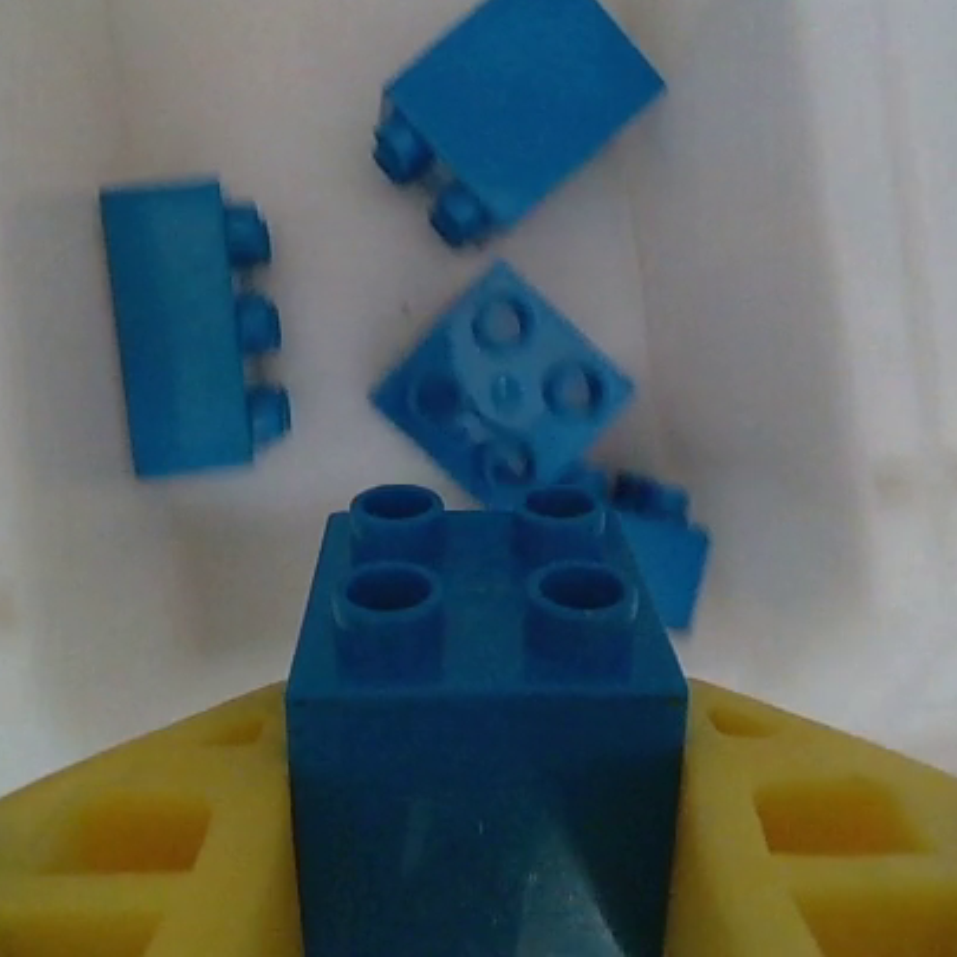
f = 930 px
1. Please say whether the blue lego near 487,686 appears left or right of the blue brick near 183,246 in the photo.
right
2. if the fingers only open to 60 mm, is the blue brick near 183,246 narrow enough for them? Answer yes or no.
yes
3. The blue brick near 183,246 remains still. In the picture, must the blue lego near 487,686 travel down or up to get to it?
up
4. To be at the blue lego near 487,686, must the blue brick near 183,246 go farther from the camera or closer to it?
closer
